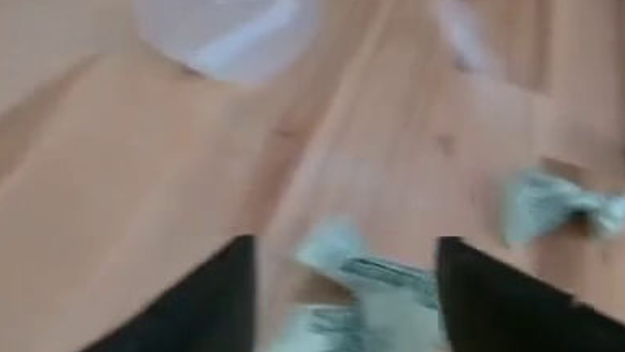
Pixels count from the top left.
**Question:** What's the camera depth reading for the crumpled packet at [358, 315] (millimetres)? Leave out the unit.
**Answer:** 159

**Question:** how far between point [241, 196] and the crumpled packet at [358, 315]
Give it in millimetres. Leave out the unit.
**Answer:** 60

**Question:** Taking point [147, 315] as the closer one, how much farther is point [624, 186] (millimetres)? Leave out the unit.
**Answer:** 135

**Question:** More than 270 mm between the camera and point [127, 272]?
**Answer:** Nope.

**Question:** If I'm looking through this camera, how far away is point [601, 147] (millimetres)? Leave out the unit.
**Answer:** 220

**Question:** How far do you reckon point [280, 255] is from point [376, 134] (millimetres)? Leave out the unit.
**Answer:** 69

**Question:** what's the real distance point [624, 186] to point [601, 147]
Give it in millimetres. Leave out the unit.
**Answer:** 21

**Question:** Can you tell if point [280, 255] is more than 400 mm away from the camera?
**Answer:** Nope.

